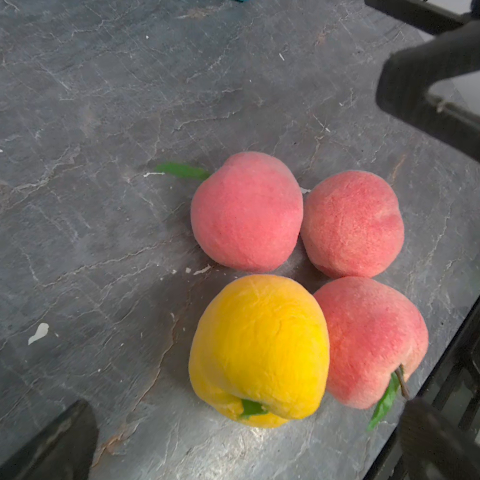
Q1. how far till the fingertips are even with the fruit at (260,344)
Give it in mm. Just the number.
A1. 46

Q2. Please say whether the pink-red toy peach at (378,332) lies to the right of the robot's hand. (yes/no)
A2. yes

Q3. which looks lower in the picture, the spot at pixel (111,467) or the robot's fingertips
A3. the spot at pixel (111,467)

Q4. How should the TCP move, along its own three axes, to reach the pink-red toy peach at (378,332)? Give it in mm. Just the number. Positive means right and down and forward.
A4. 75, 42, 76

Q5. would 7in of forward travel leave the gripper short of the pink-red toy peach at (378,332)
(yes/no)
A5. no

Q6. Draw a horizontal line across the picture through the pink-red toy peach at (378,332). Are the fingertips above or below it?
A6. below

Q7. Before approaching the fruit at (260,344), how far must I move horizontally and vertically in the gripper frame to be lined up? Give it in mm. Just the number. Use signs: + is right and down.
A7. 6, 21

